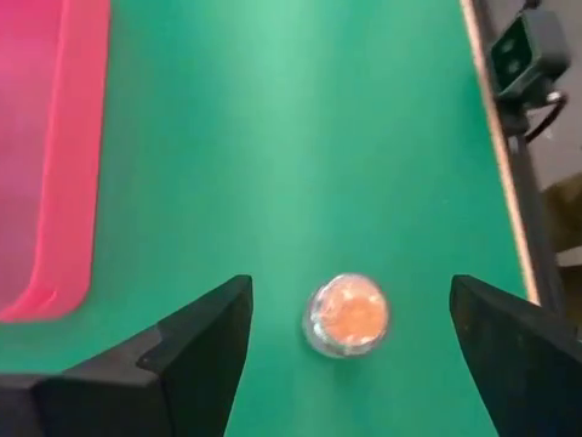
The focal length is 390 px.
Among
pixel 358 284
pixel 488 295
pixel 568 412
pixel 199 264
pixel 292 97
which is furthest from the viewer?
pixel 292 97

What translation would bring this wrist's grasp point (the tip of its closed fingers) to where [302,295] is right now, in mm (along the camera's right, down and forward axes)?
(-10, 27, 131)

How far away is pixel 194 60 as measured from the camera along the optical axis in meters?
0.29

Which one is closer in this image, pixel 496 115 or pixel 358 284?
pixel 358 284

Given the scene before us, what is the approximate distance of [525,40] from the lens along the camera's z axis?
0.852 feet

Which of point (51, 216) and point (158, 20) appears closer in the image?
point (51, 216)

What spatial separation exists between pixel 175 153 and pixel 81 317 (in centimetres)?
11.3

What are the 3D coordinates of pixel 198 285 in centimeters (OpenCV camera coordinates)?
(-5.5, 4.0, 23.8)

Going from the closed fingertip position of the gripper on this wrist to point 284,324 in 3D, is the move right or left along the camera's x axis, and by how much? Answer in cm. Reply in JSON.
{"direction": "left", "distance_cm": 2.1}

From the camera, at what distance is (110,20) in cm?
29.5

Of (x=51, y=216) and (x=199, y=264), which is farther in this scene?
(x=199, y=264)

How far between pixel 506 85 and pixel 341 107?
12.4 cm

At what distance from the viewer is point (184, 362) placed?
0.217 feet

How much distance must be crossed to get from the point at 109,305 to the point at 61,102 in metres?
0.11

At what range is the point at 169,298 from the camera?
235mm

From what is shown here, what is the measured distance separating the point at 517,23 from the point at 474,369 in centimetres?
27.5

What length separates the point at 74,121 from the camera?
22.4 cm

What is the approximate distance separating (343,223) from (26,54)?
24.6 cm

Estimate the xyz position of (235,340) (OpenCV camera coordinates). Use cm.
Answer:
(-1.2, 2.8, 9.0)

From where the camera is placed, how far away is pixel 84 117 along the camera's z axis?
23.8 centimetres

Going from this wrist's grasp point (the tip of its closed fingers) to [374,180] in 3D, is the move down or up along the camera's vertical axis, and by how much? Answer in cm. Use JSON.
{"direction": "up", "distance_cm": 4.6}

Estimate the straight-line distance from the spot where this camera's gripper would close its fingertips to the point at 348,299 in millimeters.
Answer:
77

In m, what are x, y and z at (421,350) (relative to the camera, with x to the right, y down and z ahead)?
(0.079, 0.080, 0.232)

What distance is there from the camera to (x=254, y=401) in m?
0.22

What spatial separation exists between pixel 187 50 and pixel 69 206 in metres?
0.15

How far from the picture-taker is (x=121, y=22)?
0.29 meters

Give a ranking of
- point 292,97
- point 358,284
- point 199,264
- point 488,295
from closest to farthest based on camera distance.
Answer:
1. point 488,295
2. point 358,284
3. point 199,264
4. point 292,97
